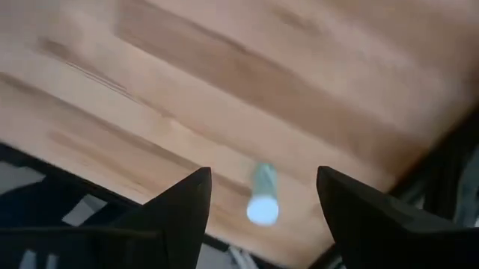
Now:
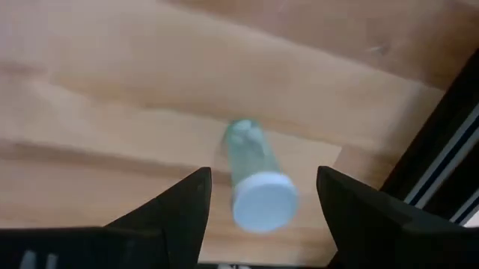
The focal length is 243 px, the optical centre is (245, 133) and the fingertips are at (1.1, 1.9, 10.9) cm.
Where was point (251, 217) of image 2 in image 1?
[258, 218]
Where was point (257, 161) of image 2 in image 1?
[268, 187]
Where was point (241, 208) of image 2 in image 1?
[252, 211]
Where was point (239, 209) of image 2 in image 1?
[251, 212]
